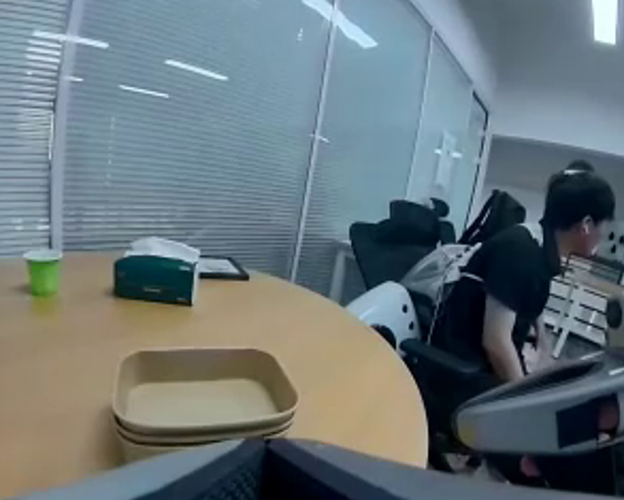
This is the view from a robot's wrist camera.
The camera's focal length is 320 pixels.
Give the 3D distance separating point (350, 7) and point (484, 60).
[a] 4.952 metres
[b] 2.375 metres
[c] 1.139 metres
[b] 2.375 metres

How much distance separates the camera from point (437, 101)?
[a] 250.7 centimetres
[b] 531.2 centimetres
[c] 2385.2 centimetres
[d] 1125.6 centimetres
[a] 250.7 centimetres

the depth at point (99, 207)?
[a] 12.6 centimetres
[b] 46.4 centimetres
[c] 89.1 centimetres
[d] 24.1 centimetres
[c] 89.1 centimetres

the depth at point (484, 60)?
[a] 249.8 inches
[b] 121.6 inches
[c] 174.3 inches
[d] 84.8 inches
[b] 121.6 inches

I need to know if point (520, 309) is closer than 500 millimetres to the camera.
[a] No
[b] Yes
[a] No

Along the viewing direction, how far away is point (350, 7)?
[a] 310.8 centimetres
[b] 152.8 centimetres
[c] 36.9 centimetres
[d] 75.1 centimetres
[b] 152.8 centimetres

